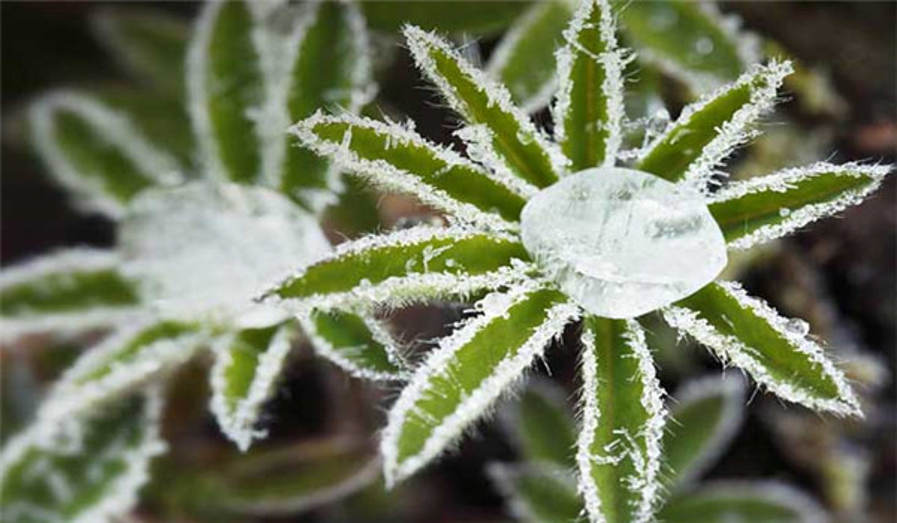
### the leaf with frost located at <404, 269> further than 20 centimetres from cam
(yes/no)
no

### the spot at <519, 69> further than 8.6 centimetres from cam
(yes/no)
yes

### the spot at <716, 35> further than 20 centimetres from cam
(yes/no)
no

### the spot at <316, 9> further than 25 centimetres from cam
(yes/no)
no

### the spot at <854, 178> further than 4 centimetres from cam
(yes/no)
yes

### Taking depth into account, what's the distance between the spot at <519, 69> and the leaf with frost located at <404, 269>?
~3.1 centimetres

